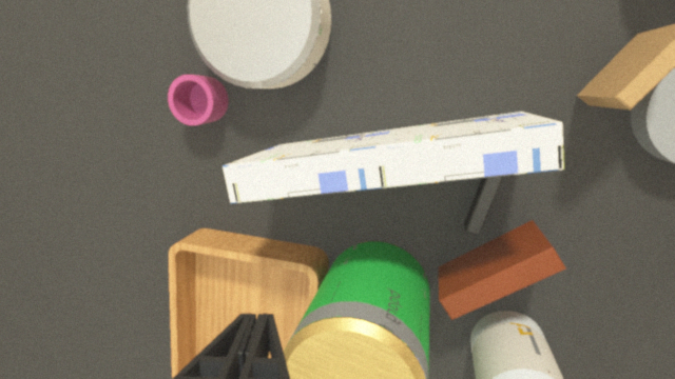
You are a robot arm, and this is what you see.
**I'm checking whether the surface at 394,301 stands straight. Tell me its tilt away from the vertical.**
0 degrees

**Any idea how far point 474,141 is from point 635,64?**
0.095 metres

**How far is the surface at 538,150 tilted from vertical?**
90 degrees

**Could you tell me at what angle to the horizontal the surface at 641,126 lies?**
90 degrees

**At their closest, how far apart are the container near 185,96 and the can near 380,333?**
0.131 metres

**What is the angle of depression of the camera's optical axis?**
71 degrees

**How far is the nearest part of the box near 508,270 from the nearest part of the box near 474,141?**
0.050 metres

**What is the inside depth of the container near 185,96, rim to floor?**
0.020 metres

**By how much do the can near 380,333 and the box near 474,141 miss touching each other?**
0.055 metres

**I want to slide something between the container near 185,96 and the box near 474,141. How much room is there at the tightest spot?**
0.046 metres

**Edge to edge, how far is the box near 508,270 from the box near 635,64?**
0.077 metres

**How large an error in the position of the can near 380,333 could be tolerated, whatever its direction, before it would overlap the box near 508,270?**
0.009 metres

